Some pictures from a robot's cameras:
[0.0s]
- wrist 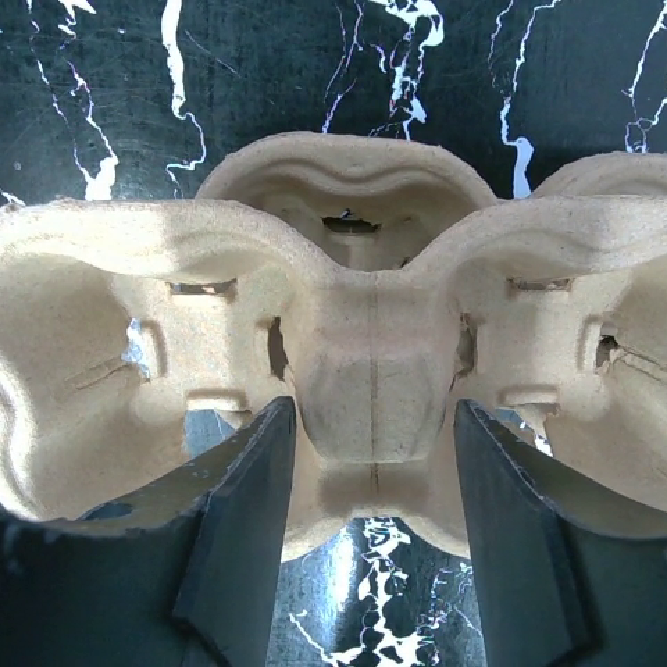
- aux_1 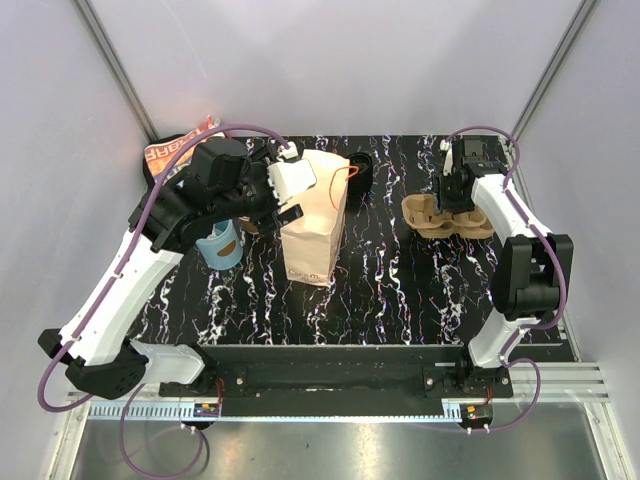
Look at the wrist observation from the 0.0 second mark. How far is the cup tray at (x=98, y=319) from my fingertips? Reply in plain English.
The separation between the fingertips and the cup tray at (x=98, y=319) measures 8.5 cm.

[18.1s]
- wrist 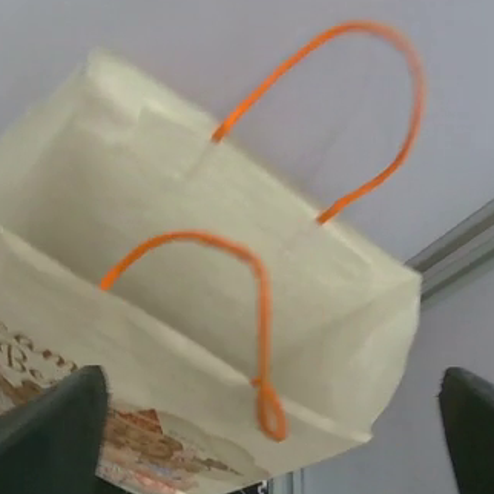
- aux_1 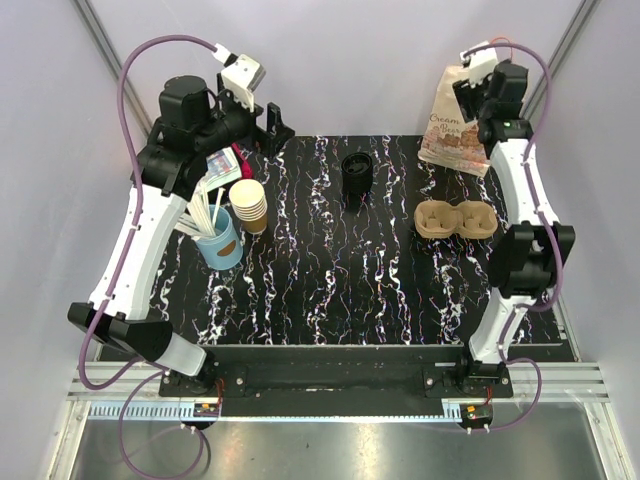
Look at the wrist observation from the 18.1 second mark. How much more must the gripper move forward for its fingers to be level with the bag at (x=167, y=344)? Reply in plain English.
Looking down the gripper's axis, the fingertips are behind the bag at (x=167, y=344) by 7.0 cm.

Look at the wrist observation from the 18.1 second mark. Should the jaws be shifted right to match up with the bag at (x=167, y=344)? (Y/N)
N

